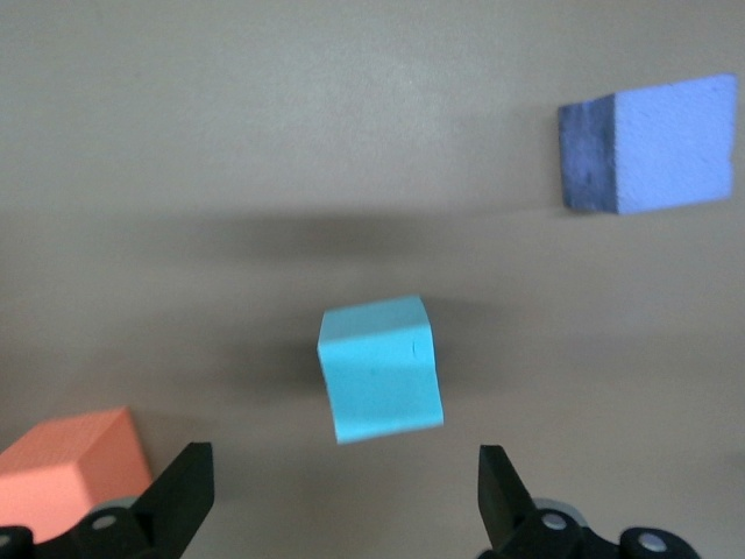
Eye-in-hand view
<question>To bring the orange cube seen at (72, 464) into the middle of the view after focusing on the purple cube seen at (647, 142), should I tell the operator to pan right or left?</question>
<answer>Left.</answer>
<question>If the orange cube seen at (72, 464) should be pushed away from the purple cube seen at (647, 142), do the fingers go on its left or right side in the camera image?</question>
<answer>Right.</answer>
